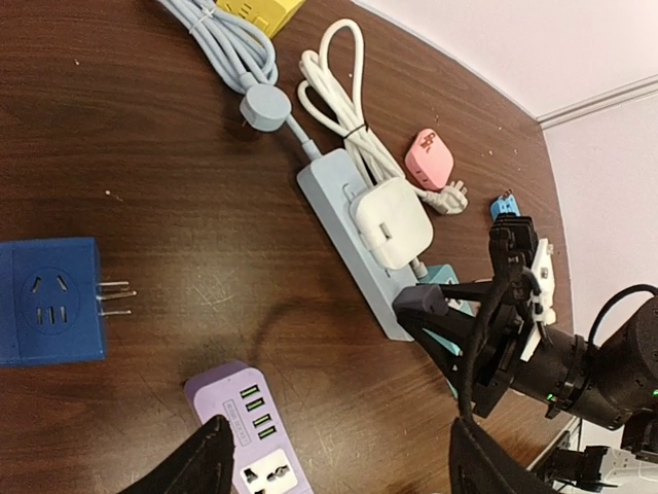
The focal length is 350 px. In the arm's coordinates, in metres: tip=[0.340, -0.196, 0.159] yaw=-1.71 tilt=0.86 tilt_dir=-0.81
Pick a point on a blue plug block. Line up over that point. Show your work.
Blue plug block: pixel (51, 321)
Going straight down, the gripper lands at: (221, 379)
Offset right in the image ≈ -0.096 m
Offset up in the image ≈ 0.028 m
Image right, in the arm's axes = (cos(yaw), sin(yaw)) = (cos(-1.71), sin(-1.71)) = (-0.139, -0.990)
Image up, in the arm's axes = (-sin(yaw), cos(yaw)) = (0.990, -0.139)
Move = offset right * image right + offset up * image up = -0.096 * (-0.139, -0.990) + 0.028 * (0.990, -0.139) = (0.041, 0.091) m
New position = tip + move = (0.340, -0.196) + (0.041, 0.091) = (0.381, -0.105) m
Length of the move = sqrt(0.041^2 + 0.091^2) = 0.100 m
Lined up to begin with (within 0.02 m)? 0.100 >= 0.02, so no
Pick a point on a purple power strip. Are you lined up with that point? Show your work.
Purple power strip: pixel (233, 391)
Going straight down, the gripper lands at: (221, 379)
Offset right in the image ≈ 0.008 m
Offset up in the image ≈ -0.007 m
Image right, in the arm's axes = (cos(yaw), sin(yaw)) = (cos(-1.71), sin(-1.71)) = (-0.139, -0.990)
Image up, in the arm's axes = (-sin(yaw), cos(yaw)) = (0.990, -0.139)
Move = offset right * image right + offset up * image up = 0.008 * (-0.139, -0.990) + (-0.007) * (0.990, -0.139) = (-0.008, -0.007) m
New position = tip + move = (0.340, -0.196) + (-0.008, -0.007) = (0.332, -0.203) m
Length of the move = sqrt((-0.008)^2 + (-0.007)^2) = 0.011 m
Lined up (within 0.02 m)? 0.011 < 0.02, so yes
